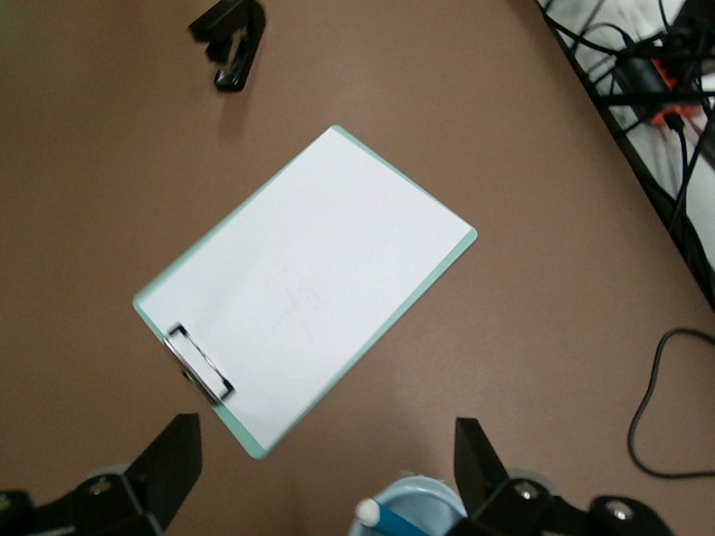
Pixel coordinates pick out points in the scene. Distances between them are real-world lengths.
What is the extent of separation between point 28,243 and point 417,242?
1.516 feet

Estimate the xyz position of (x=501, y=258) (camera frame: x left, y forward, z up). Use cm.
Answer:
(-14.1, 43.2, 1.1)

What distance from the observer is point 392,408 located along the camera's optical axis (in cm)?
39.3

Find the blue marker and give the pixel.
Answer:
[381,520]

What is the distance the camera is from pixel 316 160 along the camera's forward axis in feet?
1.65

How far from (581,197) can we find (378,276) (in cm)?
22.6

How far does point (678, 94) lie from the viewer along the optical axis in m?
0.44

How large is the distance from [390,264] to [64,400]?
0.36 meters

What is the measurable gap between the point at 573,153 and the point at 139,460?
48.8cm

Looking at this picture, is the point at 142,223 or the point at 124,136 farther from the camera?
the point at 124,136

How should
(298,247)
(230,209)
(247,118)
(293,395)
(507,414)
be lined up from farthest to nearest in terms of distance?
(247,118), (230,209), (298,247), (293,395), (507,414)

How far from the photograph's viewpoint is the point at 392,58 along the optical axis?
54.8 centimetres

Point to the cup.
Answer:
(431, 496)

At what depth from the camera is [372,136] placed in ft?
1.66

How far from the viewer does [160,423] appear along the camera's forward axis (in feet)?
1.36

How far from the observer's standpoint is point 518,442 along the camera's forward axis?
1.208 feet

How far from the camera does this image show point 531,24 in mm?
540

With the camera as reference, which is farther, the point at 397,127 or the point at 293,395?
the point at 397,127

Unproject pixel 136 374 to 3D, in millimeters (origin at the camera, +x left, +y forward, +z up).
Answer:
(226, 435, -106)
